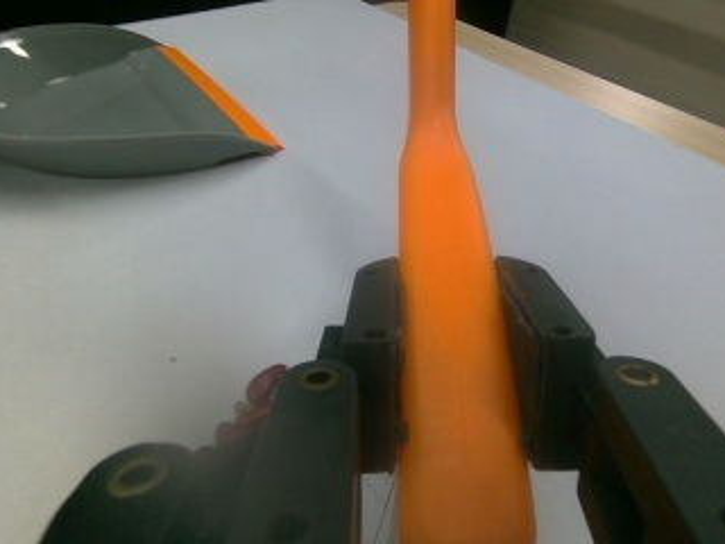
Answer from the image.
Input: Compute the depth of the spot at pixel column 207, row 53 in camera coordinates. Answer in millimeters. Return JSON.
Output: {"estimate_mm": 388}
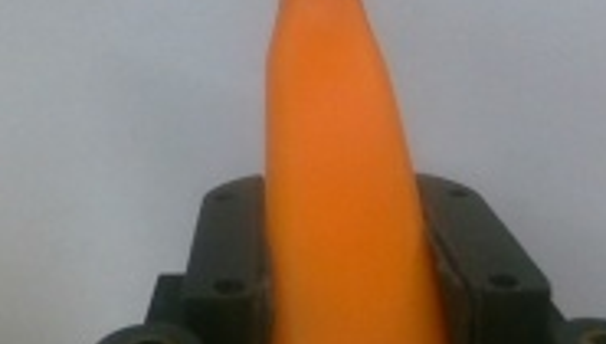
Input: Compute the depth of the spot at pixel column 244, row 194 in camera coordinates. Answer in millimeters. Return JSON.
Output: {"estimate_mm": 110}
